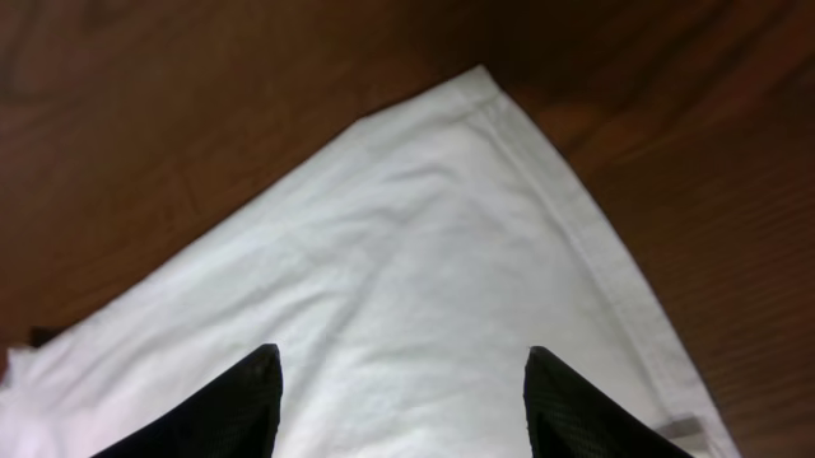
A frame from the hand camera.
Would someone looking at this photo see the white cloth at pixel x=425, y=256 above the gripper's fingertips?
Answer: Yes.
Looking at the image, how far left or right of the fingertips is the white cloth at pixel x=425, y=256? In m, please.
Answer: 0.012 m to the right.
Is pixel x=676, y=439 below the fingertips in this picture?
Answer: Yes.
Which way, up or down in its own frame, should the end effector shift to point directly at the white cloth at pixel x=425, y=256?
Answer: Down.
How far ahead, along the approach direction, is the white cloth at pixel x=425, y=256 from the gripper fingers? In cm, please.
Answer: 13.7 cm.
